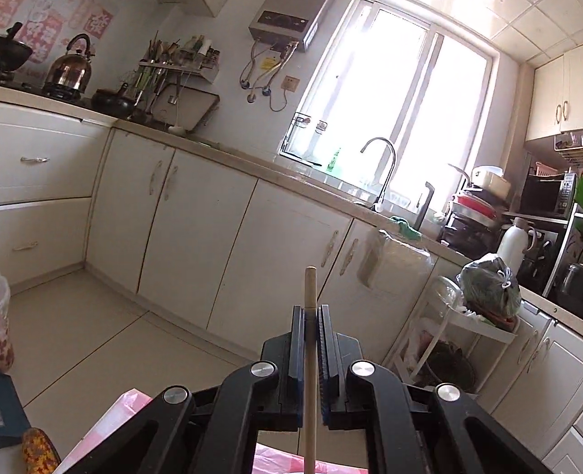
> 60cm — is the sink tap near (x=392, y=162) closer than that to the camera?
no
> 30cm — is the cluttered rack near (x=483, y=326) closer than that to the camera?
no
> 40cm — is pixel (x=193, y=375) closer than that to the camera?
no
